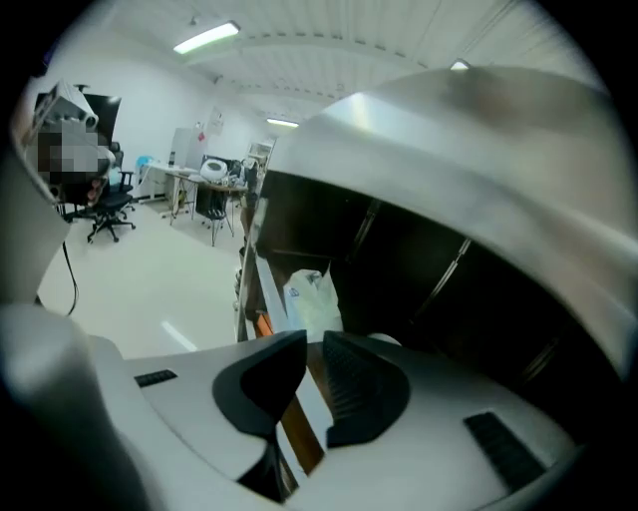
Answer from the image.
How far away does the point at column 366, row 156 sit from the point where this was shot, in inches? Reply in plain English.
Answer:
Seen from the camera, the point at column 366, row 156 lies at a depth of 2.9 in.
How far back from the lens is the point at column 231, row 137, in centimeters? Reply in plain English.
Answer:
Looking through the camera, the point at column 231, row 137 is about 271.0 cm away.
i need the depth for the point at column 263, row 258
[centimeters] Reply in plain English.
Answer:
From the viewpoint of this photo, the point at column 263, row 258 is 40.6 cm away.
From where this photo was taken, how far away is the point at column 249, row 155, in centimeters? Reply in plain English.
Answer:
In camera coordinates, the point at column 249, row 155 has a depth of 314.6 cm.
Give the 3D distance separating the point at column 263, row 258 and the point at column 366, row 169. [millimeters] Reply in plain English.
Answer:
The point at column 263, row 258 and the point at column 366, row 169 sit about 383 mm from each other.
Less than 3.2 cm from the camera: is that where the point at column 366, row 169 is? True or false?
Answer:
False
